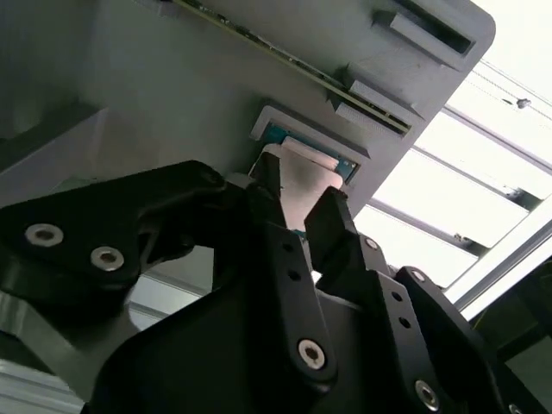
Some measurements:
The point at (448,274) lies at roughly 9 inches from the camera.
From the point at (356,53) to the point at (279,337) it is 5 inches.
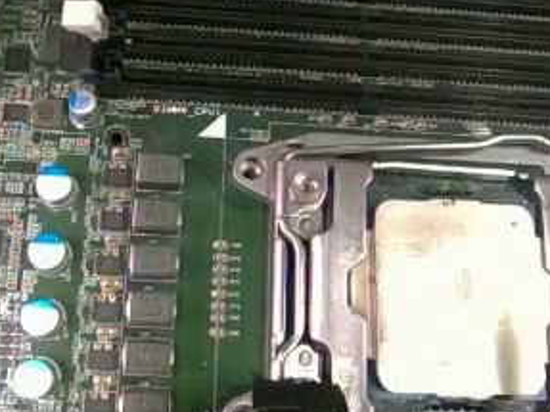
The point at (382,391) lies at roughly 7 inches from the camera.
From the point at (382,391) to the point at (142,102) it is 3 inches.
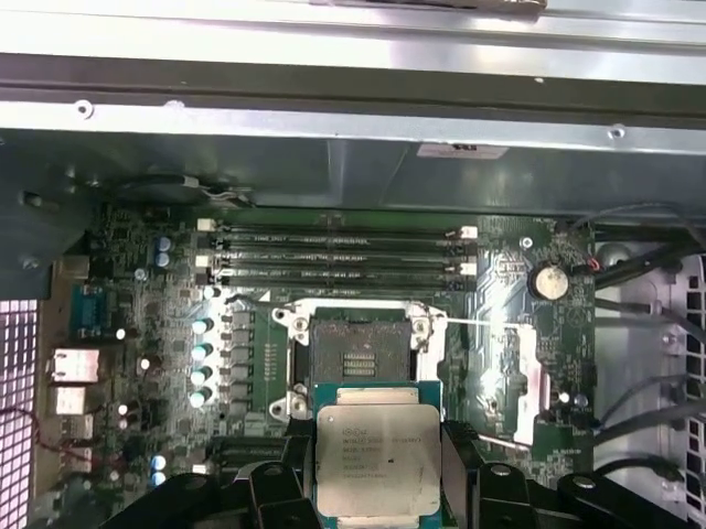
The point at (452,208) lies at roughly 10 inches from the camera.
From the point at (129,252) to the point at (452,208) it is 8 inches.
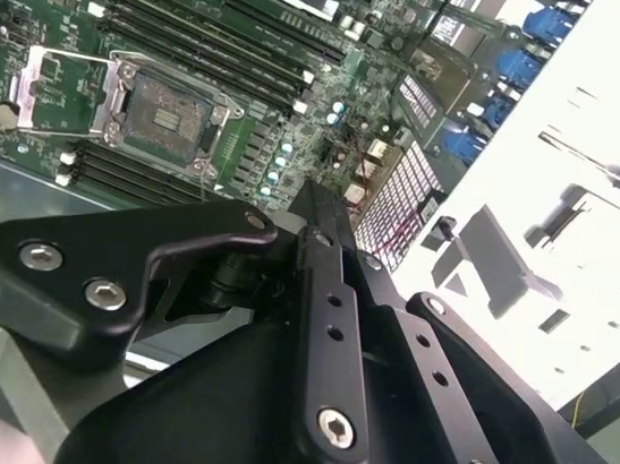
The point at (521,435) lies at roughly 4 inches from the camera.
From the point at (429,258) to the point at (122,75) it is 10 inches.
